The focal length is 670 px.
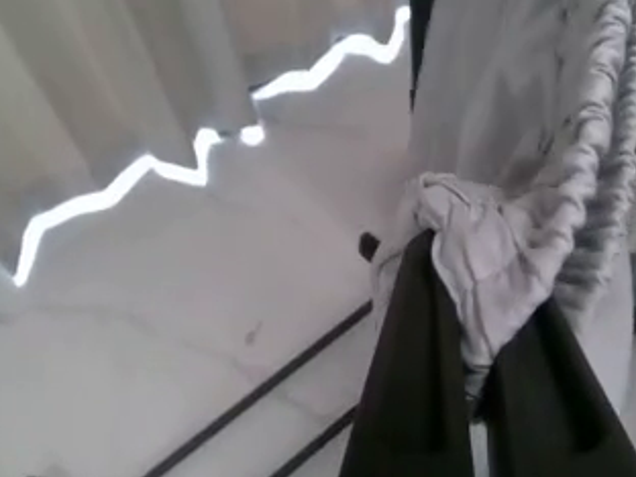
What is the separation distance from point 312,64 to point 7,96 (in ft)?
2.22

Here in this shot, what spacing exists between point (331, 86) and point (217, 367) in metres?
0.78

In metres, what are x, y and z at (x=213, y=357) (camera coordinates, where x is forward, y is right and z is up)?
(1.236, -0.187, -0.218)

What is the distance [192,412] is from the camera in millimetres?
1175

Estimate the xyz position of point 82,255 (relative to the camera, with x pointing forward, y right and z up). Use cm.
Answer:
(142.7, -47.5, -3.7)

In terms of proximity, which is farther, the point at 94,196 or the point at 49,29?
the point at 94,196

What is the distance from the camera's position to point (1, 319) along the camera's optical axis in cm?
135.4

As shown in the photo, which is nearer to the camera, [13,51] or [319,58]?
[13,51]

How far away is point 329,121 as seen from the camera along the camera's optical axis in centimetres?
158.9

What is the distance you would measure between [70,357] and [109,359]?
0.07 metres

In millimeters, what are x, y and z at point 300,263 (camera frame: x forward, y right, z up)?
(1340, -30, -52)

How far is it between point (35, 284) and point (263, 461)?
61.9cm

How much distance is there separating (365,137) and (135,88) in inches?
19.69

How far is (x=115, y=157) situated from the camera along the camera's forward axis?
1.48 meters

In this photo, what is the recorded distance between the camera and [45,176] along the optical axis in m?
1.41

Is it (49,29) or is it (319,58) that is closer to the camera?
(49,29)

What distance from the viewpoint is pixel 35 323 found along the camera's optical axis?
1.34 metres

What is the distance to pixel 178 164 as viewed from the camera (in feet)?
4.98

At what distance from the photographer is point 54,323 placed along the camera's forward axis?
1.33 m

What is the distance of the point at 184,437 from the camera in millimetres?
1147

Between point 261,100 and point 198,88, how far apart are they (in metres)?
0.21
